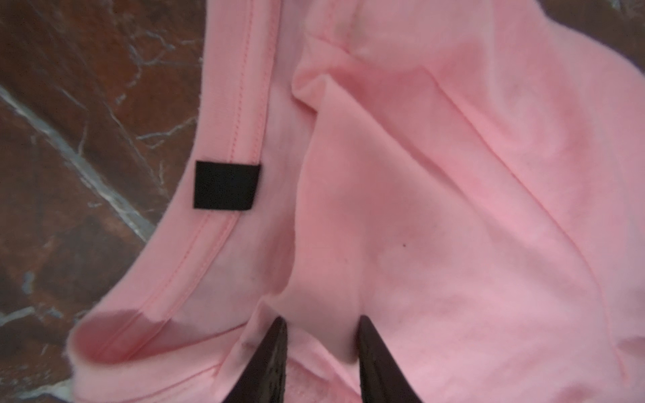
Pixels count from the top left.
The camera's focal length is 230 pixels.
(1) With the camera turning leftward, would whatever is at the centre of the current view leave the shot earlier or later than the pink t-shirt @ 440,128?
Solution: later
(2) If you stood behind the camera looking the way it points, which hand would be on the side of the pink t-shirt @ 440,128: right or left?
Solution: right
